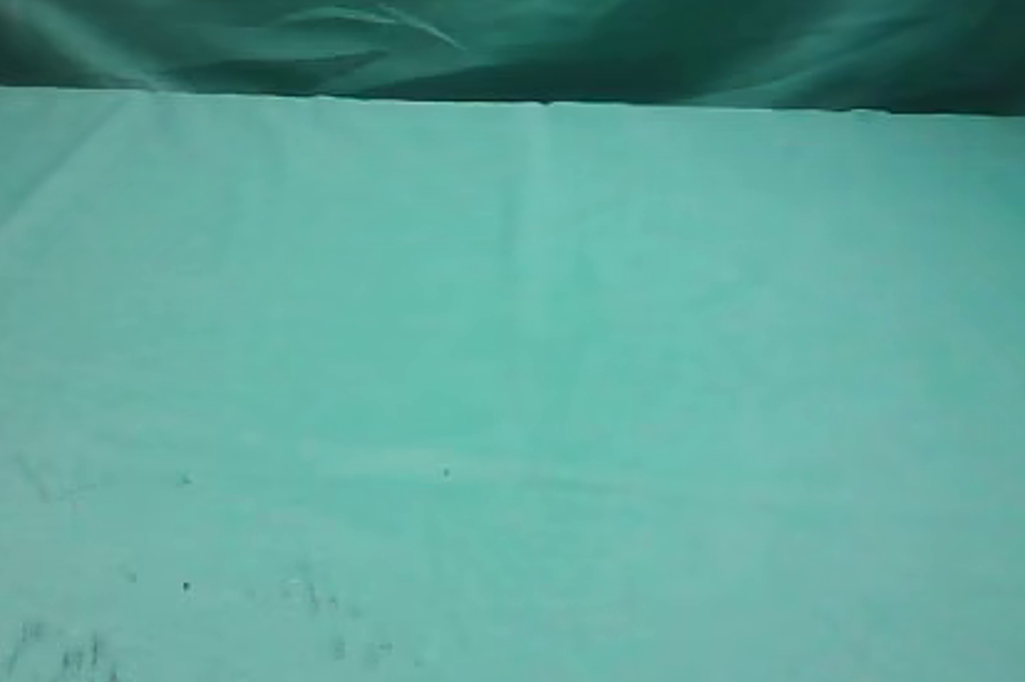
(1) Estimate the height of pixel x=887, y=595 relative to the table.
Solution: Relative to the table, the height of pixel x=887, y=595 is 0.0 in.
